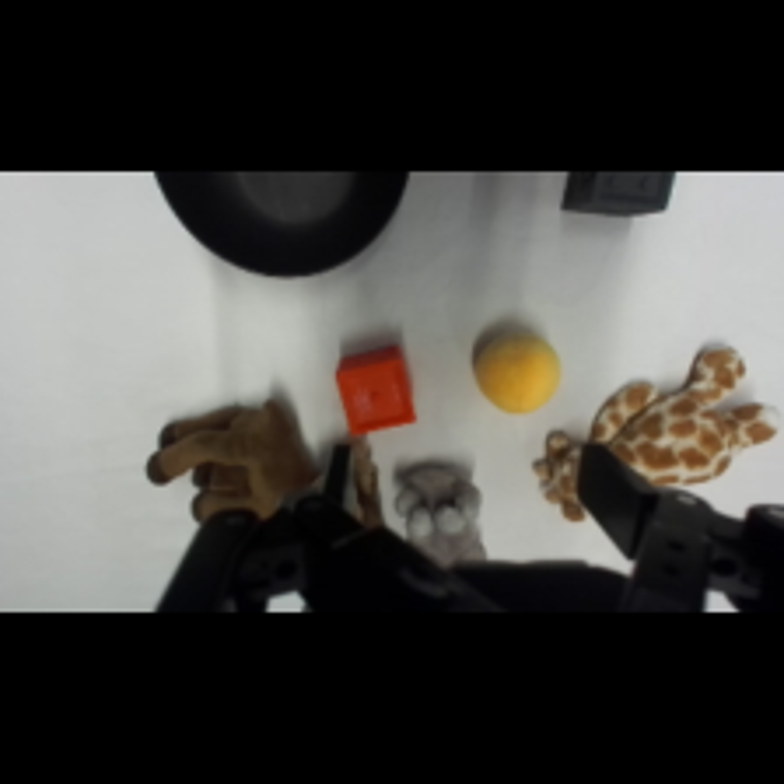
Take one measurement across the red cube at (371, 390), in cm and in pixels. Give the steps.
True size ≈ 5.7 cm
Edges: (340, 398), (408, 381)
Size in pixels = √((408 − 340)² + (398 − 381)²) = 70 px
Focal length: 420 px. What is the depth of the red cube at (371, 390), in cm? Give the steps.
Depth = focal length × true size / size in pixels = 420 × 5.7 / 70 = 34.2 cm
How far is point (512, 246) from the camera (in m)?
0.36
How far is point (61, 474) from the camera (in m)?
0.42
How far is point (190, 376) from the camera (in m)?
0.39
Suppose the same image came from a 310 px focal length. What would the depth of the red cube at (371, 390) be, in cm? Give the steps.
Depth = focal length × true size / size in pixels = 310 × 5.7 / 70 = 25.2 cm
